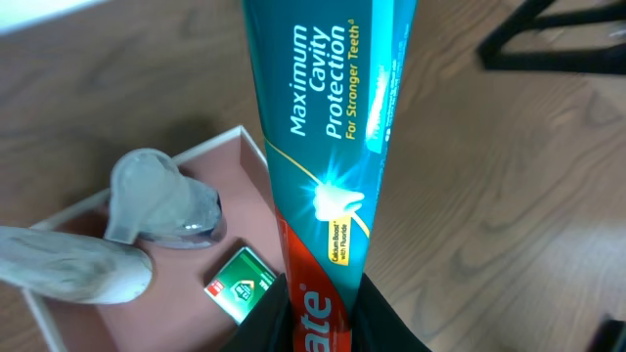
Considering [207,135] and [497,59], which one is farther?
[207,135]

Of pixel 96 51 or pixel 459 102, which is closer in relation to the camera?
pixel 96 51

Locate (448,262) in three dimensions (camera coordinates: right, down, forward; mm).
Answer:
(164, 106, 391)

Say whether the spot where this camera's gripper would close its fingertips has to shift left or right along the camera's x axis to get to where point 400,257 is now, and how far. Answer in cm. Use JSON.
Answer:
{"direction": "right", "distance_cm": 10.2}

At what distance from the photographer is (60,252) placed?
166mm

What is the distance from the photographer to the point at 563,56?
150 mm

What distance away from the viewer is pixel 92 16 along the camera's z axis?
38.7 centimetres

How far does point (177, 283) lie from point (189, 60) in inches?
10.58

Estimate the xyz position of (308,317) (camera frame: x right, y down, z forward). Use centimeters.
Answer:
(-0.2, 3.2, 7.2)

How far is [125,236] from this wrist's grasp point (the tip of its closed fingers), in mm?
126

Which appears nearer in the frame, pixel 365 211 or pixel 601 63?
pixel 365 211

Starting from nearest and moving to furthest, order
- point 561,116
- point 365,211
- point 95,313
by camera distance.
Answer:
point 365,211 → point 95,313 → point 561,116

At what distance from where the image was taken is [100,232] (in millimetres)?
272

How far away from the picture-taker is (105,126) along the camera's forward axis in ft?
1.140

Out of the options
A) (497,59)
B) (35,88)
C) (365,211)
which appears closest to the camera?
(365,211)

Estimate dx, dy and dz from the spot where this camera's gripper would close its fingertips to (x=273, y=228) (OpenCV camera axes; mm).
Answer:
(-46, 23, 258)

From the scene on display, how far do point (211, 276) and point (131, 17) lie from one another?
340mm

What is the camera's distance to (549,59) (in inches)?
6.05

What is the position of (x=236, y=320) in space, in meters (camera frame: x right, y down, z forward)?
(-0.073, 0.131, 0.290)

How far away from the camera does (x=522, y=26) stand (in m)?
0.155

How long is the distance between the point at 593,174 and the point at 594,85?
0.196m

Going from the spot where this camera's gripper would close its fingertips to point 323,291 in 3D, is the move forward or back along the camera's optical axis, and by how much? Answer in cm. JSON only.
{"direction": "back", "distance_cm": 2.7}

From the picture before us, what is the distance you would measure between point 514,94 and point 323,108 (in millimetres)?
580

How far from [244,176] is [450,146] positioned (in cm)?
29.2

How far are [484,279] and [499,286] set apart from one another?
0.072 ft

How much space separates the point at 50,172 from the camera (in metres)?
0.319

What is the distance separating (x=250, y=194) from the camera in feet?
1.177
